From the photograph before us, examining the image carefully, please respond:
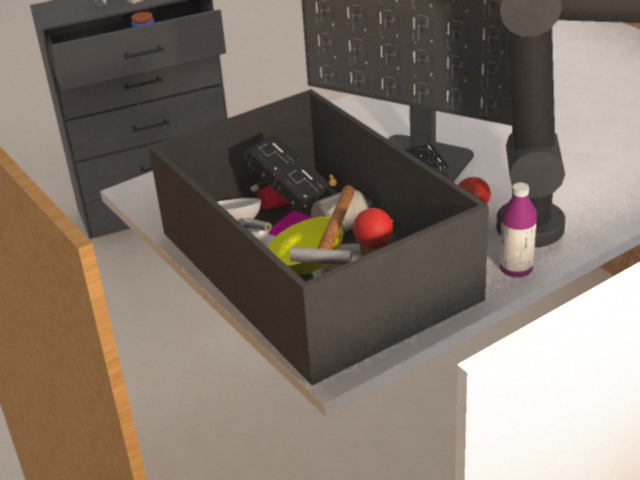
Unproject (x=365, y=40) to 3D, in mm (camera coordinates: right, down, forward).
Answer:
(102, -449, 2336)

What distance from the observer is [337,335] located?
1819 mm

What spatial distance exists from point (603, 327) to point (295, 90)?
335.4 cm

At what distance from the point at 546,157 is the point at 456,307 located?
1.137 feet

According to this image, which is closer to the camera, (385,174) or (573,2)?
(573,2)

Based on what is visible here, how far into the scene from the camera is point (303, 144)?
2353mm

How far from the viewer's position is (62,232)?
4.527ft

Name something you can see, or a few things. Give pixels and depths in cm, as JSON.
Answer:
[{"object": "bottle", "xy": [518, 233], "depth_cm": 200.1}, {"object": "monitor", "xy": [414, 61], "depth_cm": 230.2}]

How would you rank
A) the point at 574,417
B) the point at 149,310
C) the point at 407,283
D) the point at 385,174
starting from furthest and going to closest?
the point at 149,310 > the point at 385,174 > the point at 407,283 > the point at 574,417

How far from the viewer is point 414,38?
227.0 centimetres

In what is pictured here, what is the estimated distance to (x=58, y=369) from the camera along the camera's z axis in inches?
69.39

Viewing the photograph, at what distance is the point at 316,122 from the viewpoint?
231.6cm

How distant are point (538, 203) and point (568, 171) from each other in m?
0.302

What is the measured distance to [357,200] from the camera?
7.120 ft

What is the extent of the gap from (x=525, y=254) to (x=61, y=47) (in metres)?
1.845

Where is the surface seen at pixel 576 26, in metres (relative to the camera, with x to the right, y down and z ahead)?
(0.744, -0.619, 3.010)

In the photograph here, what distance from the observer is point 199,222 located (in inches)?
80.32

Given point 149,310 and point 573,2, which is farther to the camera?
point 149,310
